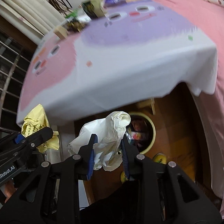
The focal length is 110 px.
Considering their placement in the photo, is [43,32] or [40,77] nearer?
[40,77]

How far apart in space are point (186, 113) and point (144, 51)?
0.740m

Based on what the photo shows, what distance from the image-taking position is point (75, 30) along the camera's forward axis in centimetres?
29.5

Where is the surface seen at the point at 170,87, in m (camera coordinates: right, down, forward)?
(0.155, -0.064, 0.242)

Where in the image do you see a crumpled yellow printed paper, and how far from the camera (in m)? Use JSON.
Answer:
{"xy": [34, 124], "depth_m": 0.123}

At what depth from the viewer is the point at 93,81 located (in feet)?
0.654

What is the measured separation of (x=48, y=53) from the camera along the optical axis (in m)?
0.347

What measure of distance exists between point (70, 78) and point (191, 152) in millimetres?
881

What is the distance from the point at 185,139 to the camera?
64.0cm

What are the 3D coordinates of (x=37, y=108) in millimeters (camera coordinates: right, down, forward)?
(-115, -4, 136)

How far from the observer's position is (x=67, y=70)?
9.58 inches

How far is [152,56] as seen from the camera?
0.545 ft

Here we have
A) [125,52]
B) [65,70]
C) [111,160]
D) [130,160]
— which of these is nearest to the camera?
[130,160]

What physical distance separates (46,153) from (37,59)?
0.630 m

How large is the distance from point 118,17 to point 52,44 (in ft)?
1.068

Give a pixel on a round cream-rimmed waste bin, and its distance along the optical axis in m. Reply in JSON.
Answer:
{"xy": [152, 138], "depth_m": 0.529}

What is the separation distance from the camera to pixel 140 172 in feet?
0.216

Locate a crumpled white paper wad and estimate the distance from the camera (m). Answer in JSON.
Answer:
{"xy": [112, 136], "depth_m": 0.102}

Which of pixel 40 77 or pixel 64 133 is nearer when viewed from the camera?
pixel 40 77

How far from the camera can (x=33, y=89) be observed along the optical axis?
0.995ft
